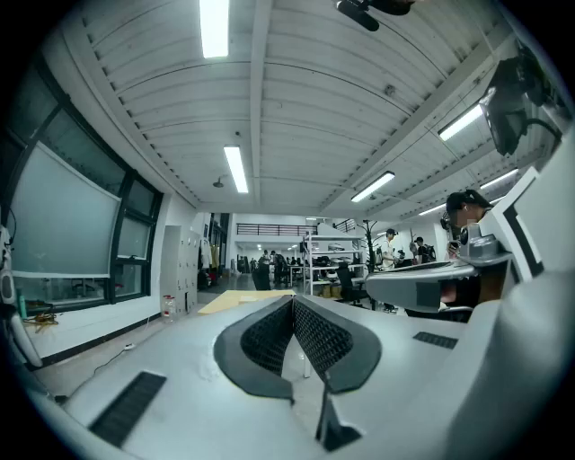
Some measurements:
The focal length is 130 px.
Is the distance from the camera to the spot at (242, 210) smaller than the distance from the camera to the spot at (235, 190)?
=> No.
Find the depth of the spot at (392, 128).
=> 4.3 feet.
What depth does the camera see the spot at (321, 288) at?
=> 10.8 feet, roughly.
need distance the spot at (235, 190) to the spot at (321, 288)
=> About 10.5 feet, straight-line.
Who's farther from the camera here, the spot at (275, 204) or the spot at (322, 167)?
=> My answer is the spot at (275, 204).
